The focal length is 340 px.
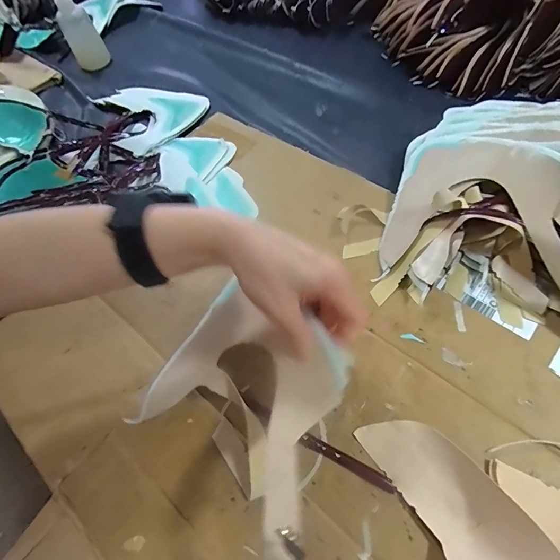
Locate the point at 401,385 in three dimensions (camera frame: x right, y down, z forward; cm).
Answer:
(11.9, 10.4, 33.2)

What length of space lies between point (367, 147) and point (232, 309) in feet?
1.091

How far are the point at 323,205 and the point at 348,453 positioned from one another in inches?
11.74

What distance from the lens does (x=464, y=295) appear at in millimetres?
370

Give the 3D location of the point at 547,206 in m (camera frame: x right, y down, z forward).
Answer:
(0.260, -0.072, 0.330)

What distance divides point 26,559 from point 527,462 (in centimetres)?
40.9

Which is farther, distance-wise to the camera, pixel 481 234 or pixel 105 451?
pixel 481 234

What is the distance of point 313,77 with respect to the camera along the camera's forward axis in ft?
1.941

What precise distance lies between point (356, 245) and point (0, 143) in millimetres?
543

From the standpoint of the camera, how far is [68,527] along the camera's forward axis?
0.278m

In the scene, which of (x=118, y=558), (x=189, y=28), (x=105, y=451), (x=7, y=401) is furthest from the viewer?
(x=189, y=28)

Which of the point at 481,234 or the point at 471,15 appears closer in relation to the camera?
the point at 481,234

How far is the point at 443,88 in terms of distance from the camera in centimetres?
57.6

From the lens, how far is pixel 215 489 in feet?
0.949

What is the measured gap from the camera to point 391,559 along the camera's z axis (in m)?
0.261

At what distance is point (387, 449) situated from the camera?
11.73 inches

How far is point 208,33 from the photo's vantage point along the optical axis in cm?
73.5

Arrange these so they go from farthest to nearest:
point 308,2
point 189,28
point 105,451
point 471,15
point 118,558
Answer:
point 189,28, point 308,2, point 471,15, point 105,451, point 118,558

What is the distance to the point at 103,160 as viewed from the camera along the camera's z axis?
0.537 meters

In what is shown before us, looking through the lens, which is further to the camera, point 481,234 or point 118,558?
point 481,234

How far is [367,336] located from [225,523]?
0.210 m

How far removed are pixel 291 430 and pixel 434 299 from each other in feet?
0.725

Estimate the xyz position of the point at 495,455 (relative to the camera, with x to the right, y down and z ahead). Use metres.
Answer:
(0.182, 0.149, 0.287)
